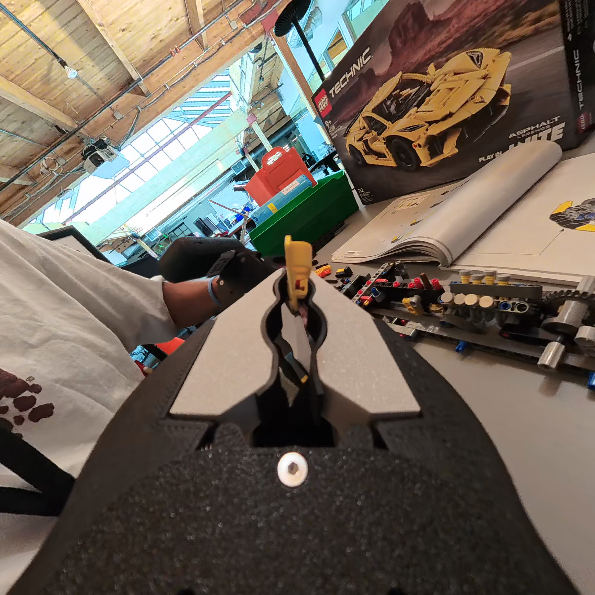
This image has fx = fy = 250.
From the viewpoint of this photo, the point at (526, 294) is 16cm away.
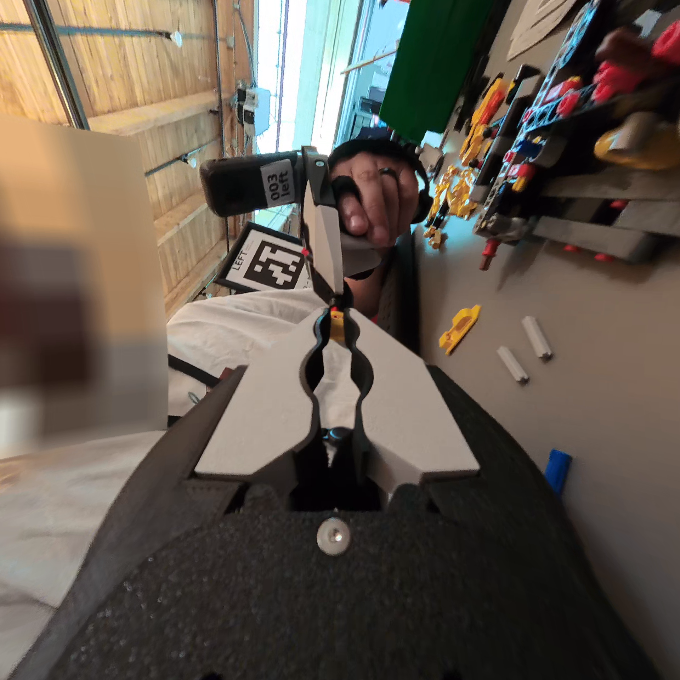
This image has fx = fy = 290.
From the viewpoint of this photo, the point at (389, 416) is 8cm away.
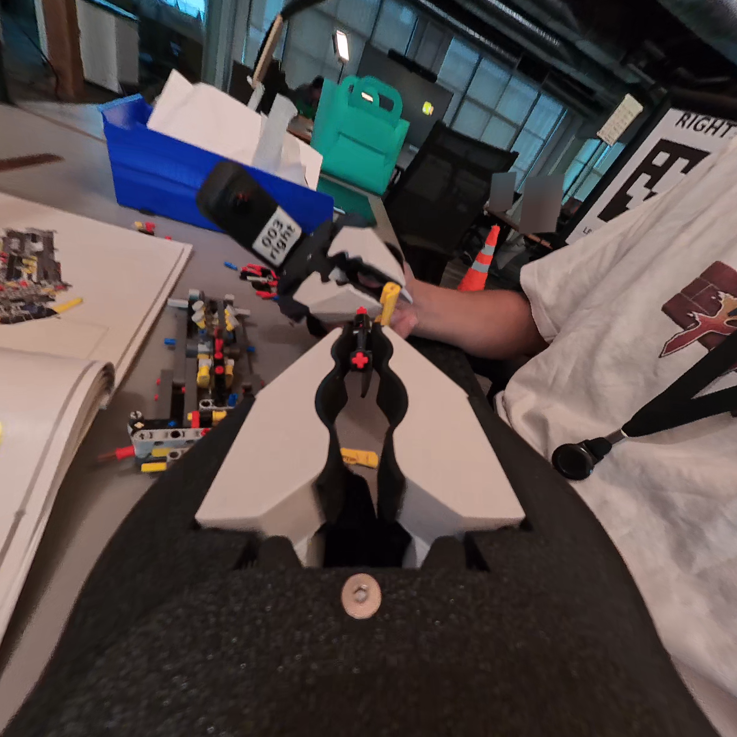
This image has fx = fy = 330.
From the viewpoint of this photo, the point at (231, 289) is 38cm away.
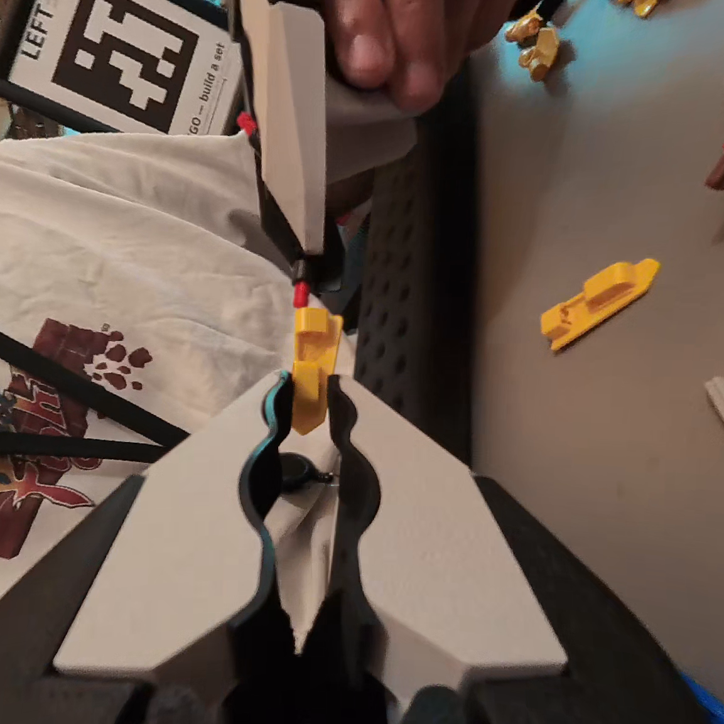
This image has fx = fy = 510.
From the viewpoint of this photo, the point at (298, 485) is 30cm away.
